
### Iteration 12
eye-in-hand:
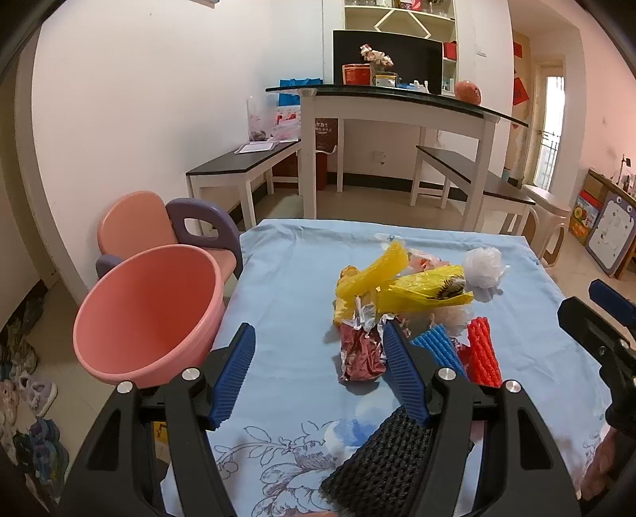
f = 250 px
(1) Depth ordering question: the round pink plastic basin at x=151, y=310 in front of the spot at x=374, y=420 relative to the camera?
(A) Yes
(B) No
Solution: B
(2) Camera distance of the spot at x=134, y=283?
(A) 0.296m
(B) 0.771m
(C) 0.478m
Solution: A
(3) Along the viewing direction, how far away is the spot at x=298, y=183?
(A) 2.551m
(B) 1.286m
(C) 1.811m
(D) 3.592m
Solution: C
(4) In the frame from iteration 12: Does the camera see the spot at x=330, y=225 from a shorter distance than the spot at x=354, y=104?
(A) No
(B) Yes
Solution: B
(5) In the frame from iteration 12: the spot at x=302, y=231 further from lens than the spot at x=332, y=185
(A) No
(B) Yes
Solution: A

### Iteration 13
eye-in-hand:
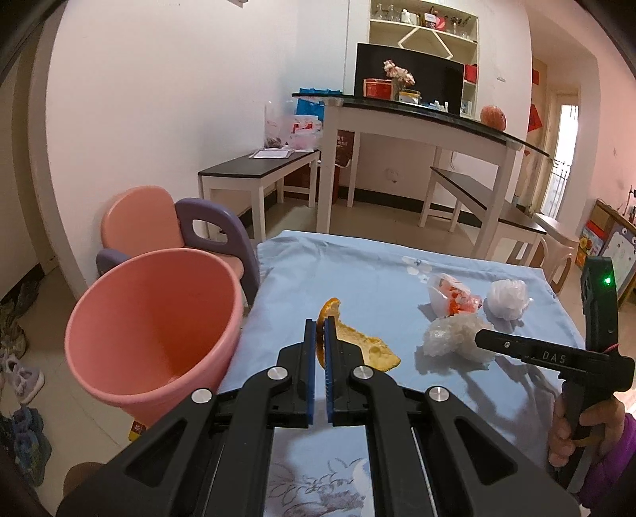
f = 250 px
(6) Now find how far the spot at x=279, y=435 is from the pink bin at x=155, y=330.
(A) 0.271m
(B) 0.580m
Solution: A
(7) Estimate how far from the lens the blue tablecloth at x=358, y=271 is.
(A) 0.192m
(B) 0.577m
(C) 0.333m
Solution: C
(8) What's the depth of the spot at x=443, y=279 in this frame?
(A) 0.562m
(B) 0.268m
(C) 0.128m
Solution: B

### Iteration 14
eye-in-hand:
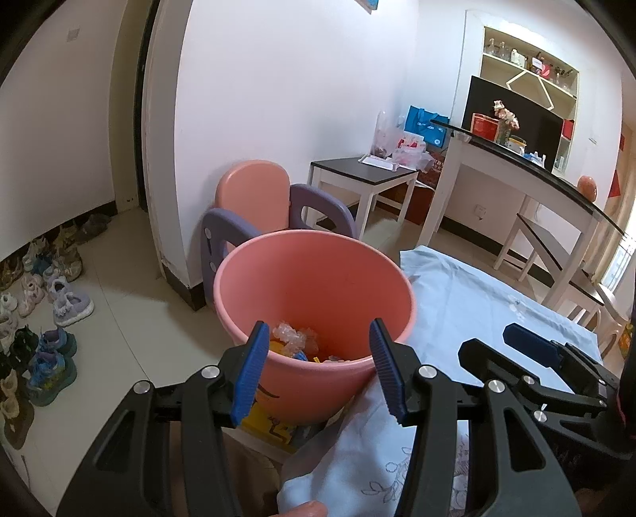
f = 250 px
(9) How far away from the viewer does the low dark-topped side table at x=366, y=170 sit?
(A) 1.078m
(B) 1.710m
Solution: A
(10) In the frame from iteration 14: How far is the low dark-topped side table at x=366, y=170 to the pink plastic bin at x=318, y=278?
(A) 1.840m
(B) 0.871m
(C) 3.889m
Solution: B
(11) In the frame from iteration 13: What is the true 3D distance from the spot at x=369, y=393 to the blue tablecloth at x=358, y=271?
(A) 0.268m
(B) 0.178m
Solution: A
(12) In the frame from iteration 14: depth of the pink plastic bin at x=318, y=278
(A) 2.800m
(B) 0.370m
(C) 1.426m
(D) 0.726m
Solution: B
